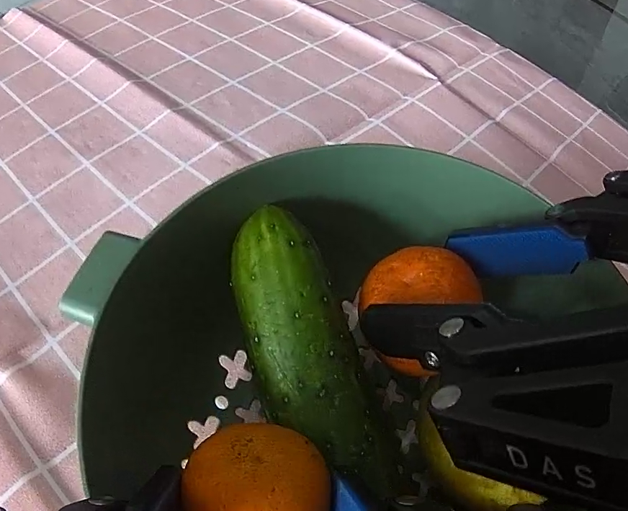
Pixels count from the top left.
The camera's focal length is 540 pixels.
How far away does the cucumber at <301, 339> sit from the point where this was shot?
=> Relative to the camera, the cucumber at <301, 339> sits at a depth of 17.1cm.
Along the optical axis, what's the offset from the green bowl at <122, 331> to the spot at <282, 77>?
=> The depth gap between the green bowl at <122, 331> and the farther spot at <282, 77> is 20.3cm.
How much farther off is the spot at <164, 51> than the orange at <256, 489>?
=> The spot at <164, 51> sits deeper in the scene than the orange at <256, 489>, by 24.5cm.
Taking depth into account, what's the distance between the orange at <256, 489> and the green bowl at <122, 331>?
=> Straight-line distance, the orange at <256, 489> to the green bowl at <122, 331>: 6.4cm.
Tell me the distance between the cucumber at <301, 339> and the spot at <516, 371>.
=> The distance of the cucumber at <301, 339> from the spot at <516, 371> is about 7.6cm.
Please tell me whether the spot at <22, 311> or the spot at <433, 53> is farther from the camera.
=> Of the pair the spot at <22, 311> and the spot at <433, 53>, the one farther out is the spot at <433, 53>.
